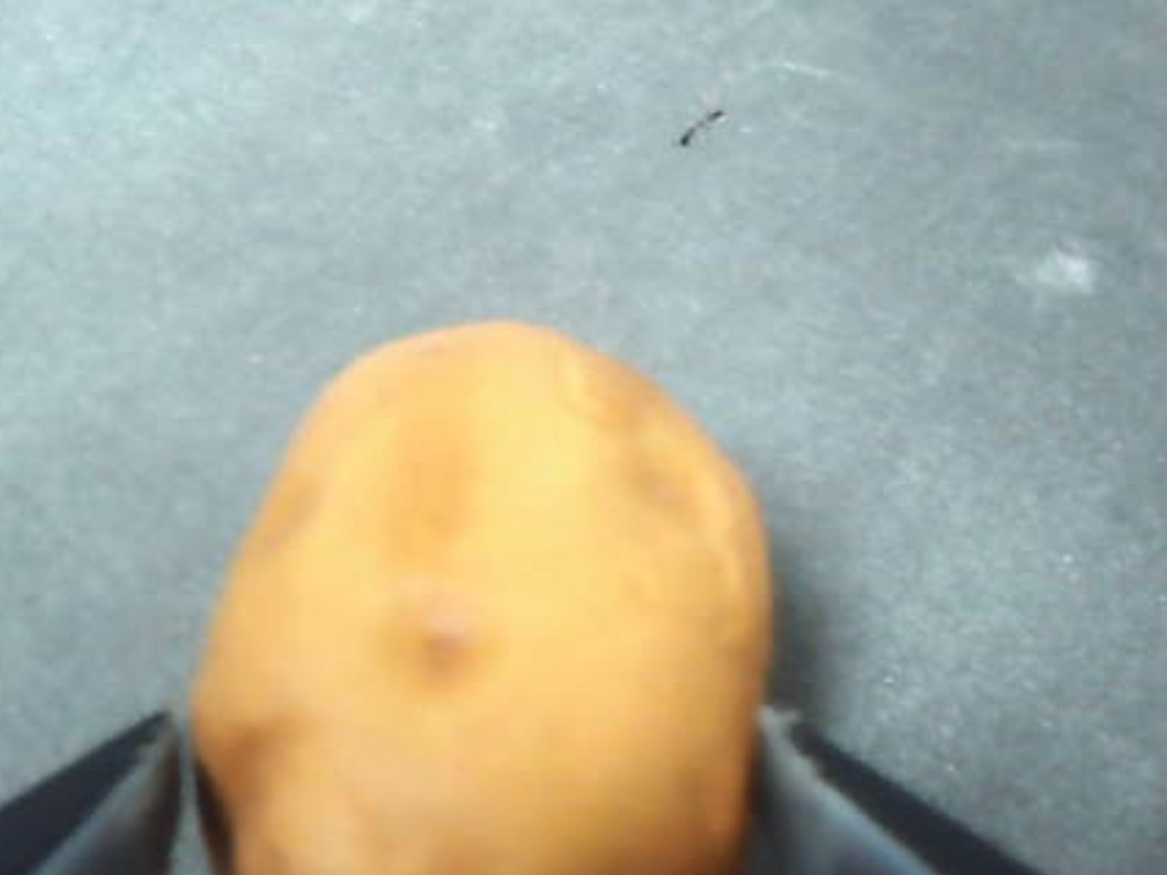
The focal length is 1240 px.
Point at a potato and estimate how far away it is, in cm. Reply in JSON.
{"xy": [480, 686], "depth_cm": 11.0}
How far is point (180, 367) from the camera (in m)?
0.210
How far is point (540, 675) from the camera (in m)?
0.111
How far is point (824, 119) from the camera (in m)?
0.250
